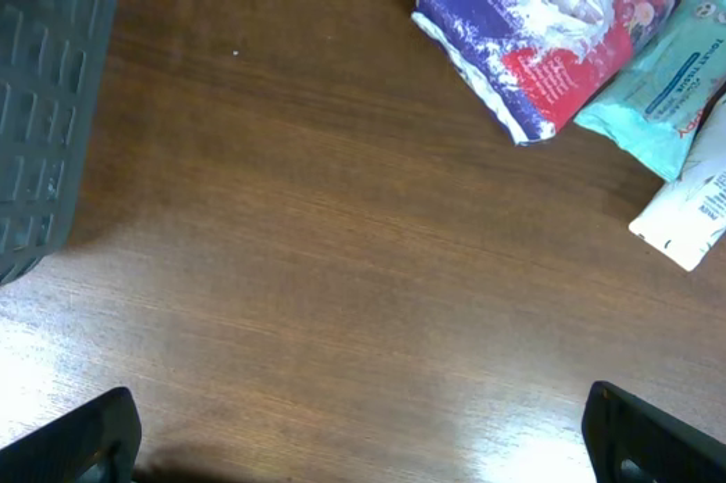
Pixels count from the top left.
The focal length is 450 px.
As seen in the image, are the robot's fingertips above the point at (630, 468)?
yes

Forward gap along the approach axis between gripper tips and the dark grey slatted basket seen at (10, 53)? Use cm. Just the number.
17.9

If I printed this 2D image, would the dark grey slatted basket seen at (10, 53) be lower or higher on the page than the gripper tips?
higher

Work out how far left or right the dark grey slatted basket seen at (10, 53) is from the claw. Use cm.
left 18.1

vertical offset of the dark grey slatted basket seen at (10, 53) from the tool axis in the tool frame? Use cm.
up 6.3

